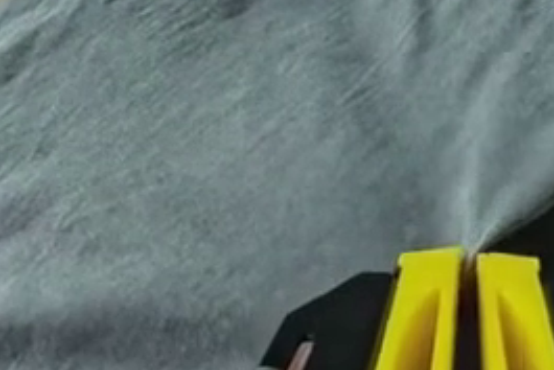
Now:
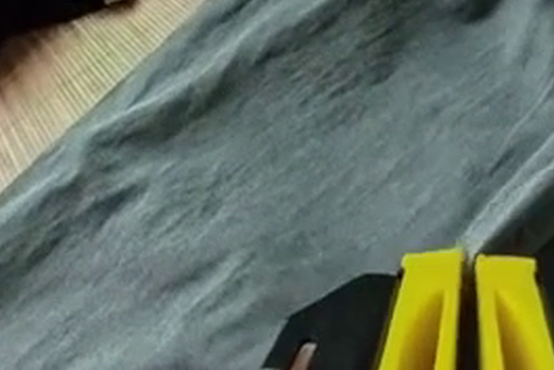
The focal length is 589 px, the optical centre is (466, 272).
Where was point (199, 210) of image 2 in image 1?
[32, 152]
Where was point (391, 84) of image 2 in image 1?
[244, 19]
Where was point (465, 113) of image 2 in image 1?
[315, 48]
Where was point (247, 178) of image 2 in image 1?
[84, 117]
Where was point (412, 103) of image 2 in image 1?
[261, 39]
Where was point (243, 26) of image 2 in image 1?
out of view
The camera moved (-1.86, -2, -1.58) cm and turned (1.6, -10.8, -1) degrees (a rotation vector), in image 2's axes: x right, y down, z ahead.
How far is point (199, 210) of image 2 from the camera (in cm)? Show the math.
In image 1: (32, 152)
Lens distortion: too large to triangulate
Depth by eye ≈ 27.2 cm
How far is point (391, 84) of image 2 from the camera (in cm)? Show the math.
In image 1: (244, 19)
Lens distortion: too large to triangulate
Depth by eye ≈ 30.7 cm
